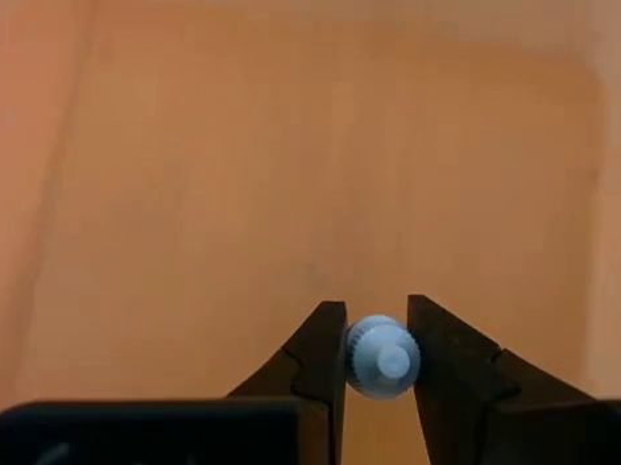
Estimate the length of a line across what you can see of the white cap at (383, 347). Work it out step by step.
Physical size ≈ 1.7 cm
Edge pixels: (383, 315), (383, 398)
Size in the image = 398 - 315 = 83 px
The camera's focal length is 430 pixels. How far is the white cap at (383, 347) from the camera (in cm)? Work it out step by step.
Distance from the camera = focal length · physical size / size in the image = 430 · 1.7 / 83 = 8.8 cm
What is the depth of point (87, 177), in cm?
14.2
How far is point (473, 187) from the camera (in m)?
0.14
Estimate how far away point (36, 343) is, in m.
0.13
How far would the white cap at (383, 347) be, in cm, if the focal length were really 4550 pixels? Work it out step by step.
Distance from the camera = focal length · physical size / size in the image = 4550 · 1.7 / 83 = 93.2 cm
